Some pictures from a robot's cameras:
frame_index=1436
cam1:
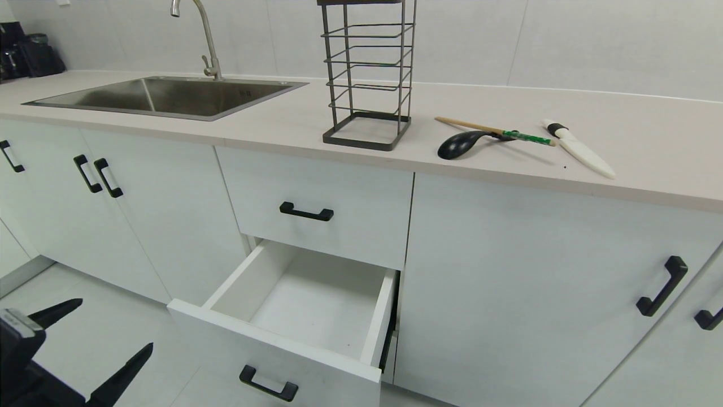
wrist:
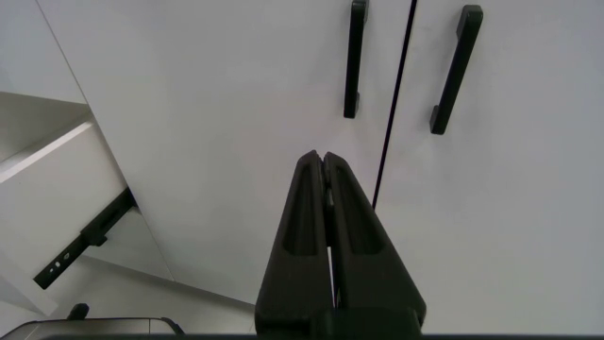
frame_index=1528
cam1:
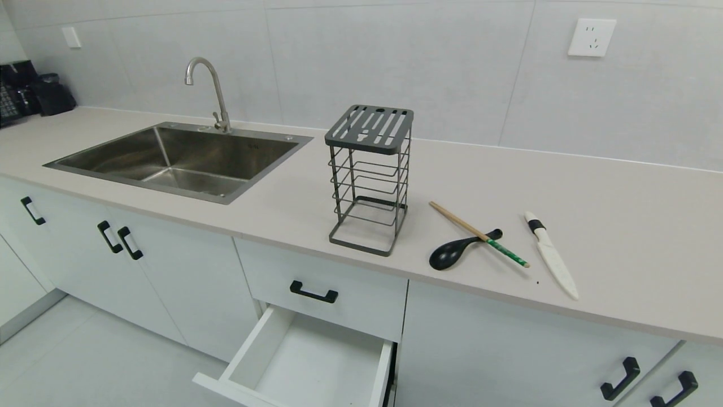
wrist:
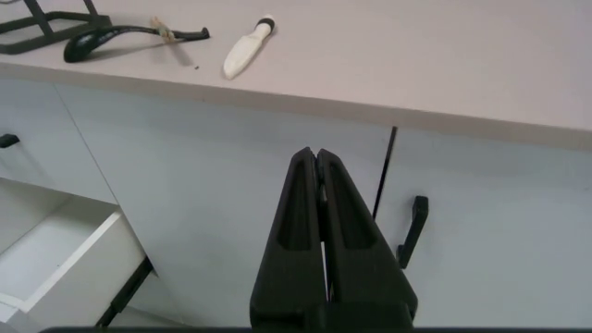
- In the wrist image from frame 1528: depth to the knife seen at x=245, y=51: 0.29 m
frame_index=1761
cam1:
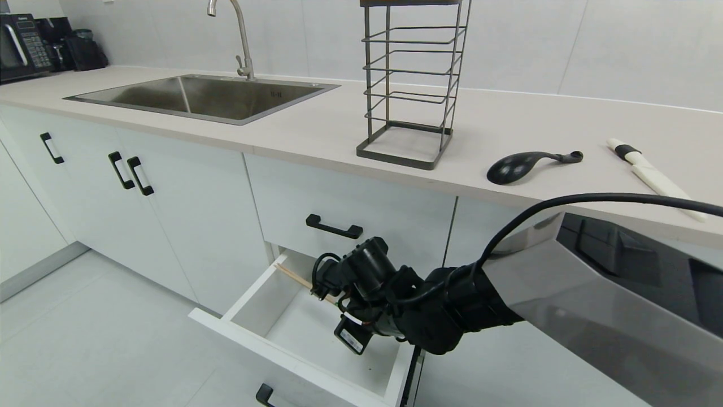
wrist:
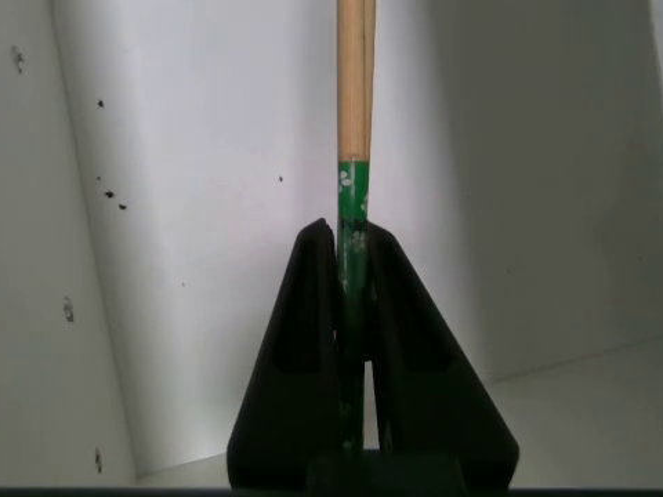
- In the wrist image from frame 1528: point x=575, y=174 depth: 0.26 m
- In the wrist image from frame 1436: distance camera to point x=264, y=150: 0.37 m
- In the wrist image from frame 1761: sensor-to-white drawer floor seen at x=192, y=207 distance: 0.22 m
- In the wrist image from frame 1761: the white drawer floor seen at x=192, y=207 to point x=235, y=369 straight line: 0.09 m
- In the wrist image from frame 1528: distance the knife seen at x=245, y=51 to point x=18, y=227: 0.66 m
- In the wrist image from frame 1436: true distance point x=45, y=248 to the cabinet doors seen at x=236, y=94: 0.33 m
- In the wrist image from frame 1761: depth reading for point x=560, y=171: 0.24 m
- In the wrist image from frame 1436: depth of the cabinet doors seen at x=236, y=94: 0.33 m
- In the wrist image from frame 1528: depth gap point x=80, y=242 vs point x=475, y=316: 0.15 m
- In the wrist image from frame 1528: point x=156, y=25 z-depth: 0.35 m
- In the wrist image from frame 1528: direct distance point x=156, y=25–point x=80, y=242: 0.47 m
